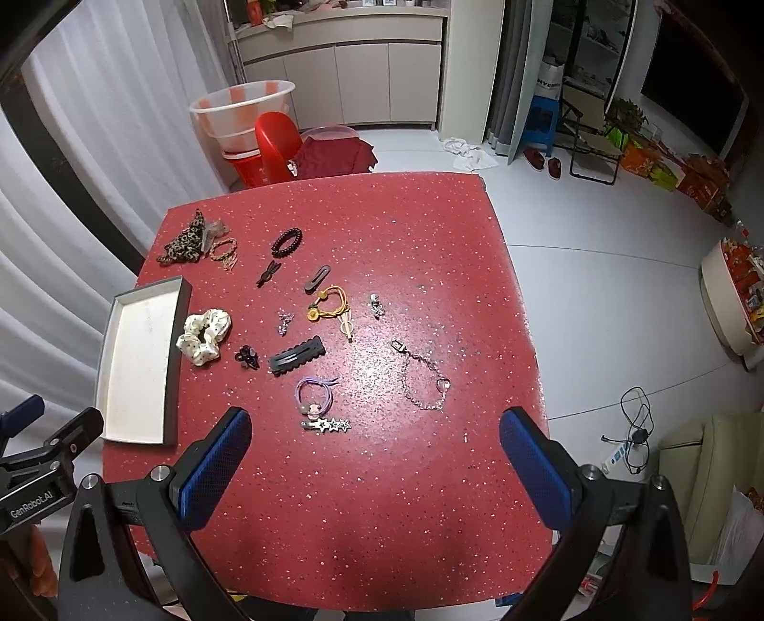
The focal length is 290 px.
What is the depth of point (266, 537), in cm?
29.8
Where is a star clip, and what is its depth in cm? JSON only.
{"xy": [327, 425], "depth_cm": 35.7}
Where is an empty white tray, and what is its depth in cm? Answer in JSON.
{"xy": [136, 363], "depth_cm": 40.6}
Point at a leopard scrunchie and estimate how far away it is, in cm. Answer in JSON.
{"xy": [184, 244], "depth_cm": 48.1}
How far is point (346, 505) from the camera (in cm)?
31.8
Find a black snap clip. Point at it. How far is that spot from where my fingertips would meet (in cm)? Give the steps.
Where the fingertips would meet: at (376, 406), depth ≈ 12.9 cm
Black snap clip: at (296, 356), depth ≈ 40.0 cm
Forward = object depth - fingertip depth = 40.0 - 12.9 = 27.1 cm
Right of the fingertips ≈ -10.9 cm
Down from the fingertips ≈ 0.7 cm
Straight-line distance = sqrt(forward^2 + right^2 + down^2) = sqrt(27.1^2 + (-10.9)^2 + 0.7^2) = 29.2 cm
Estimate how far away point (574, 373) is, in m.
0.940
